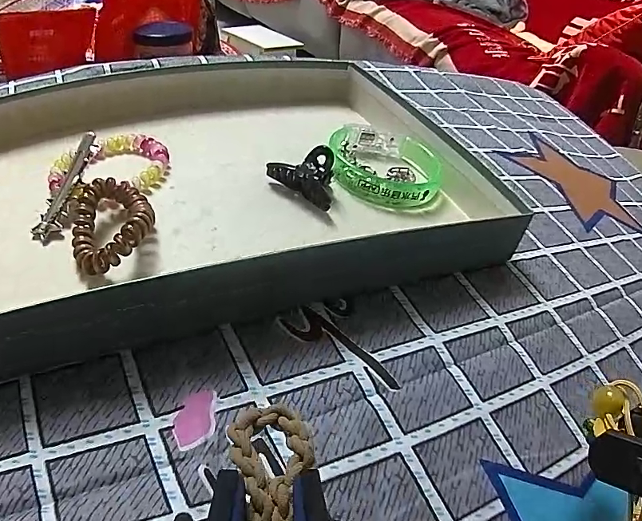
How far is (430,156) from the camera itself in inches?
12.44

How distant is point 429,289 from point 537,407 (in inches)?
3.11

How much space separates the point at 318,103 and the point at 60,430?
31.0cm

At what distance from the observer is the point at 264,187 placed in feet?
0.901

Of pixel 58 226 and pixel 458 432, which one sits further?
pixel 58 226

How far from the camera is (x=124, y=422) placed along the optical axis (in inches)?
6.18

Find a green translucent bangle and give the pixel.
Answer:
(389, 167)

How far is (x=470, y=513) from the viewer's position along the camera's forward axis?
0.516 feet

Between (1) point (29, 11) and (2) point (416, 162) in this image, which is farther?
(1) point (29, 11)

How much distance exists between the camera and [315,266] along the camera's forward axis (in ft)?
0.659

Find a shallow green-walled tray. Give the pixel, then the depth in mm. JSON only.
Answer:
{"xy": [233, 290], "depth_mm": 187}

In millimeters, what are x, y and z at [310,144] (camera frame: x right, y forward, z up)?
(-6, 325, 78)

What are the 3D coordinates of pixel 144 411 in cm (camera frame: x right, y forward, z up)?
(-6.3, 16.2, -5.3)

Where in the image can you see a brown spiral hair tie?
(112,231)

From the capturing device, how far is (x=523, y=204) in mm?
262

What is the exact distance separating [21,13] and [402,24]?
1.026 metres

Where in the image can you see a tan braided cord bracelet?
[271,444]

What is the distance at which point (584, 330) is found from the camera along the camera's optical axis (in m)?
0.248

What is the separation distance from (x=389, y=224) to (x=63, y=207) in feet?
0.562

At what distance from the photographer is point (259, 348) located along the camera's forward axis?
0.194 metres

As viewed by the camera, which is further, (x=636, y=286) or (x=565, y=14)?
(x=565, y=14)

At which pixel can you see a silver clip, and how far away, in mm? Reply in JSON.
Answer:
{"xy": [65, 188], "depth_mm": 224}

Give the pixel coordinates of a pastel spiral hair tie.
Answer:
(112, 158)
